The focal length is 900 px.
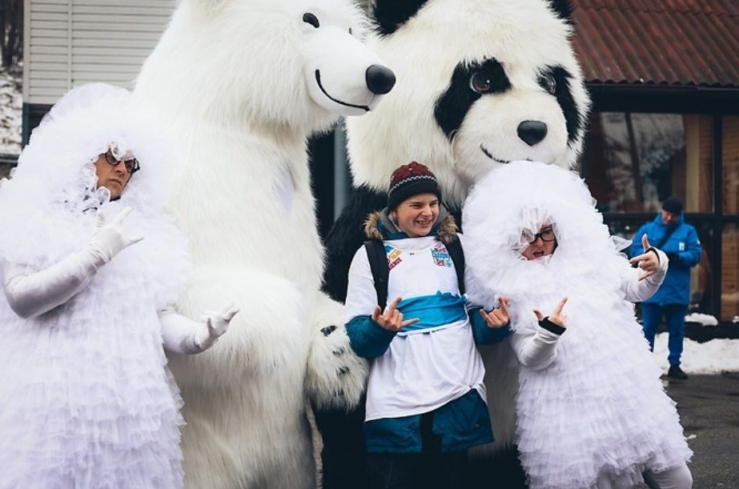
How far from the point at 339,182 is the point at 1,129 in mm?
15244

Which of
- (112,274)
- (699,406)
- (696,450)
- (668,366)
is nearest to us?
(112,274)

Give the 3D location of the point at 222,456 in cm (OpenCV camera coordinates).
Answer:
(-45, 66, 281)

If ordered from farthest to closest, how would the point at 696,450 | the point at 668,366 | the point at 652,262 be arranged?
the point at 668,366 → the point at 696,450 → the point at 652,262

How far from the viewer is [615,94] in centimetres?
914

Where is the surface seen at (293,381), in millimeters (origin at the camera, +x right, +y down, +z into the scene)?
(-243, 437, 2889)

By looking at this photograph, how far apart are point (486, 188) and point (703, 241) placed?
722 centimetres

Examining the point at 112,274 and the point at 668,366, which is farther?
the point at 668,366

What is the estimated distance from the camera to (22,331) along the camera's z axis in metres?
2.56

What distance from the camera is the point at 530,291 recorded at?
298 centimetres

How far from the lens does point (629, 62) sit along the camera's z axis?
862 cm

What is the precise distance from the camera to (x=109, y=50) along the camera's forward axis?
31.4 ft

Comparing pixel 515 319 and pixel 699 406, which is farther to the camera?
pixel 699 406

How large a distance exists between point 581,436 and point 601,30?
6.73 metres

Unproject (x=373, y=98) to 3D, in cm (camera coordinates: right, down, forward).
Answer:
(1, -48, 299)

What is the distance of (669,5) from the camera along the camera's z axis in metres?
9.27

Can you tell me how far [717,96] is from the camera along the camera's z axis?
29.7 ft

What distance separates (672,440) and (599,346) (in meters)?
0.39

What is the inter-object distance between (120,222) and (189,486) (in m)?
0.85

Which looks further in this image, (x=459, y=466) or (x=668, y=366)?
(x=668, y=366)

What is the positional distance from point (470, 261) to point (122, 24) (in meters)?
7.58

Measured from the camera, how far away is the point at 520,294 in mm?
2975

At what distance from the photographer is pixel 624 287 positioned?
10.4 feet
